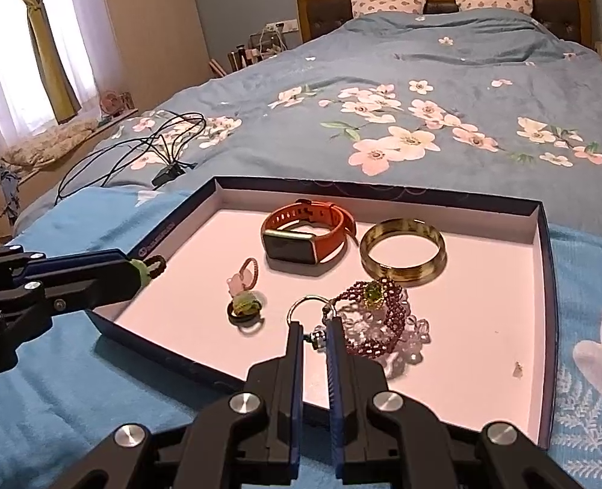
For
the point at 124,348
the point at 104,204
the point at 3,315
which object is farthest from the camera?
the point at 104,204

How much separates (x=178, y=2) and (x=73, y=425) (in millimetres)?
2999

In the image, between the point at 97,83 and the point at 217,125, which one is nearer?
the point at 217,125

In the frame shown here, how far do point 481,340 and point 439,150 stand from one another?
392 millimetres

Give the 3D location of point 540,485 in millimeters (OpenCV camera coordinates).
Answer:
(46, 47, 49)

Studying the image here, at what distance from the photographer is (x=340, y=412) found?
0.257ft

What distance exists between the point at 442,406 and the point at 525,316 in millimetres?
81

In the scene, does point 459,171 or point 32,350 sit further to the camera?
point 459,171

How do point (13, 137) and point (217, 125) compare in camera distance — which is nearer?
point (217, 125)

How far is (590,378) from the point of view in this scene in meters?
0.149

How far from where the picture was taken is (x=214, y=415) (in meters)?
0.075

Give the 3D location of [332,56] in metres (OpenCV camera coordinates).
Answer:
(0.124, -0.762, 1.365)

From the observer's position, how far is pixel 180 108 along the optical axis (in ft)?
3.785

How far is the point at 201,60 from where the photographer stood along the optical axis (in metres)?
2.665

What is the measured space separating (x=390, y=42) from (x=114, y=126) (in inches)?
71.32

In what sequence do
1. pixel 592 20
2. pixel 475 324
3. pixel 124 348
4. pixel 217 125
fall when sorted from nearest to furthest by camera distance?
pixel 475 324 → pixel 124 348 → pixel 217 125 → pixel 592 20

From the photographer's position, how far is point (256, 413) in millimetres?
77

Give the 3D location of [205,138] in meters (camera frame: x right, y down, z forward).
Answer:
(-0.246, -0.272, 0.903)

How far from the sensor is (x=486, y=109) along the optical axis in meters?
0.716

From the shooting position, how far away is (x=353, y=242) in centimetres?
28.4

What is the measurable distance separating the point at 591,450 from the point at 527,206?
178 millimetres

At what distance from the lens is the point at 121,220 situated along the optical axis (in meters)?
0.392

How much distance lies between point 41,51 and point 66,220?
7.594 feet
